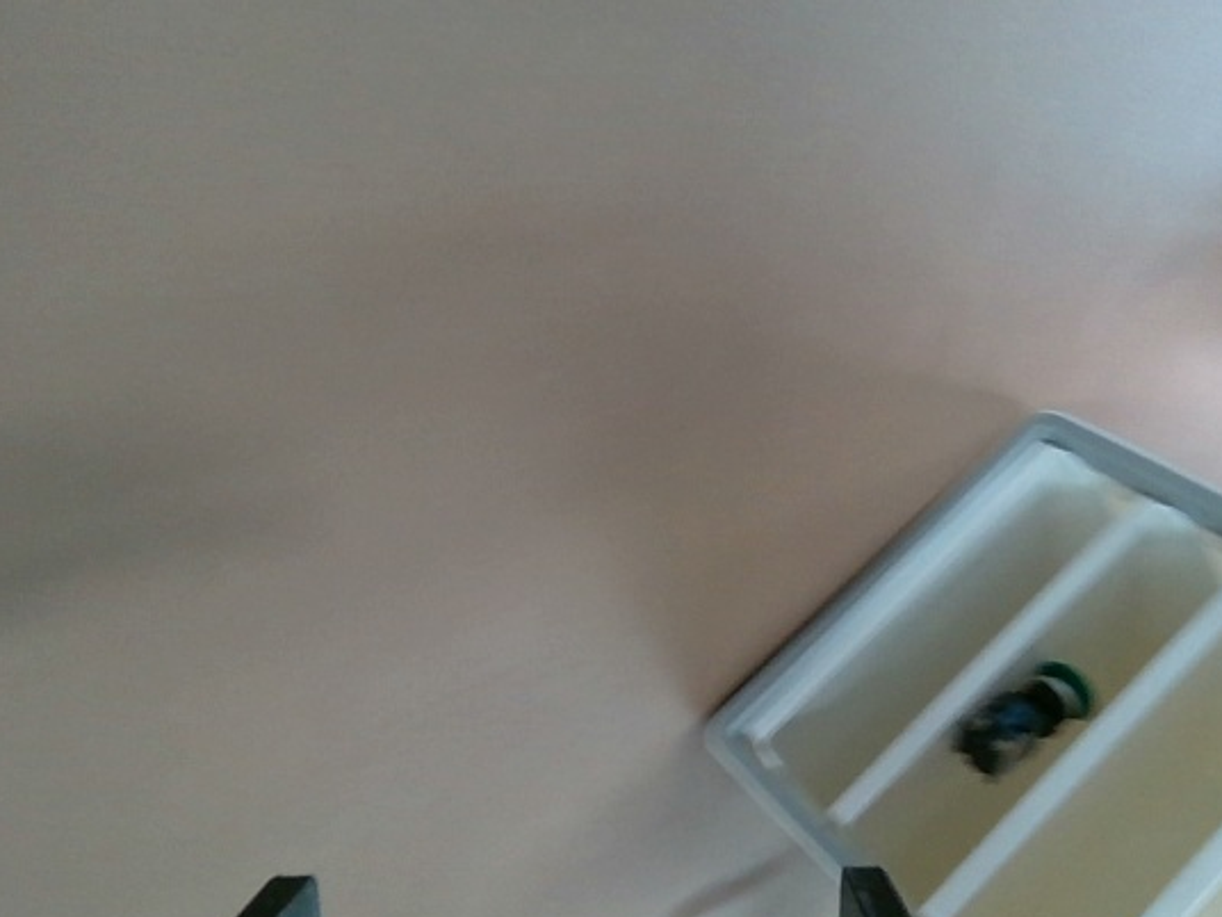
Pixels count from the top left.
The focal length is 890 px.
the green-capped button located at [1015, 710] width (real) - 3.3 cm
